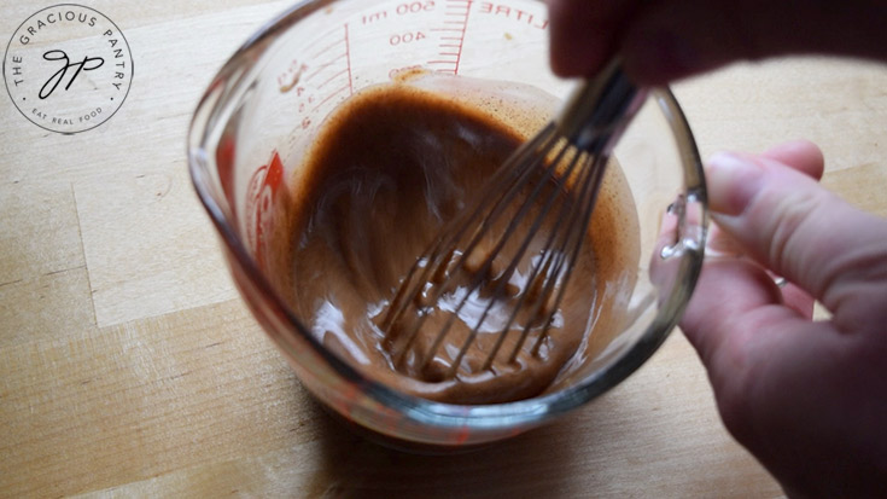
How much jaw opening does the brown sauce require?
A: 2.4 in
B: 3.7 in
B
how wide would u say the whisk handle is
Report lengths in inches.
0.5 in
So how far away from us is the brown sauce in this picture?
A: 6.2 in
B: 13.0 in
C: 1.4 in
D: 2.9 in
B
Say which is nearer to the lens: the metal whisk or the whisk handle.
A: the metal whisk
B: the whisk handle
B
